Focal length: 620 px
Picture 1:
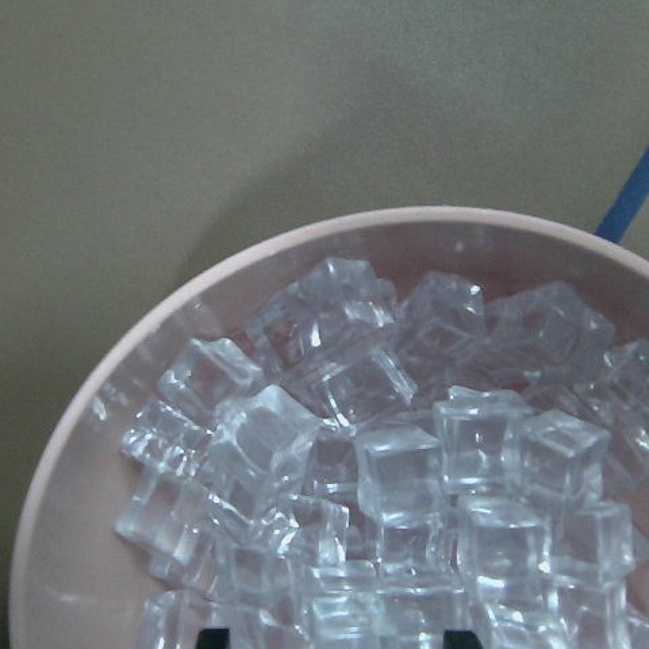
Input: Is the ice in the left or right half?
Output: Left
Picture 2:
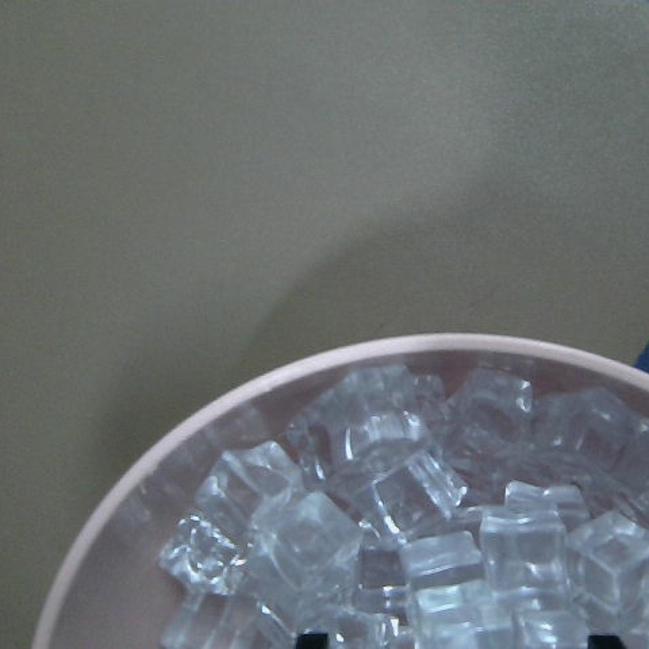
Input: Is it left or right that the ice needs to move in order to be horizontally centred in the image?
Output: Left
